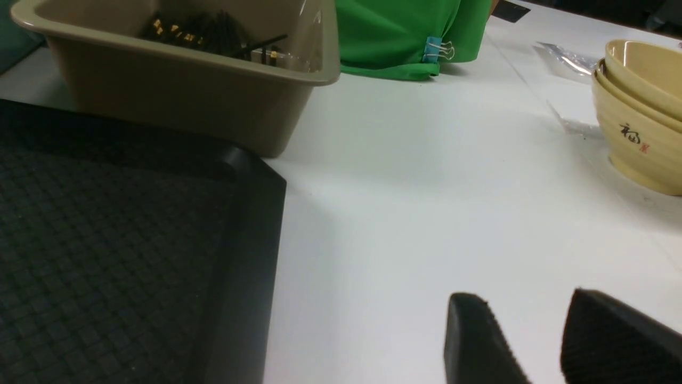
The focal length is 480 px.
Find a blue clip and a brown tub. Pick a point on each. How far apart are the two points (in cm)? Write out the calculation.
Blue clip: pixel (432, 49), depth ≈ 66.0 cm
Brown tub: pixel (187, 96), depth ≈ 37.5 cm
Difference across the image ≈ 26.9 cm
Depth difference = 66.0 - 37.5 = 28.5 cm
Distance = √(difference across the image² + depth difference²) = √(26.9² + 28.5²) = 39.2 cm
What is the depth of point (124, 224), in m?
0.319
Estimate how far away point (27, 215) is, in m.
0.304
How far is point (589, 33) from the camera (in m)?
1.235
